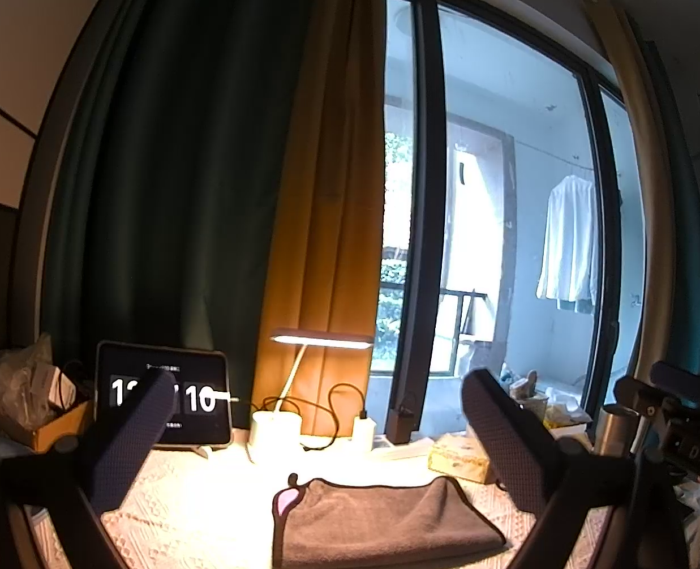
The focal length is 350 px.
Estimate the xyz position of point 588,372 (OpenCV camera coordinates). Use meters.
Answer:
(0.942, 0.344, 1.090)

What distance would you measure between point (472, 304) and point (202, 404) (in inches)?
81.14

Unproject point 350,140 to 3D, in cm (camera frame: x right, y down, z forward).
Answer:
(0.4, -27.5, 62.7)

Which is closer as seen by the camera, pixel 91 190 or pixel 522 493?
pixel 522 493

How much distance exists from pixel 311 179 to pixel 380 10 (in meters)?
0.469

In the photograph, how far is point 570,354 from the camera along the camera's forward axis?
1.896 m

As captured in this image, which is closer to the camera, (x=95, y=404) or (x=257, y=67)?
(x=95, y=404)

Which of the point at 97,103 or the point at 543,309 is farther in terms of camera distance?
the point at 543,309

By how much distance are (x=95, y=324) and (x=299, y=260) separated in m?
0.428

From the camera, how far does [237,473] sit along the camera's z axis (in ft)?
1.583

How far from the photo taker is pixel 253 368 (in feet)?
2.159

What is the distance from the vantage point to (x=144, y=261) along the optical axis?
1.857 ft

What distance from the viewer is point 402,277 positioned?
0.939 m

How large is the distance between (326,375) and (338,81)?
0.590m

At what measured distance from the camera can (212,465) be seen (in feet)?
1.601

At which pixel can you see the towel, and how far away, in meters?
(374, 522), 0.393 meters

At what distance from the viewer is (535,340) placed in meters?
2.215

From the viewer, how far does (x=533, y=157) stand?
5.926 feet
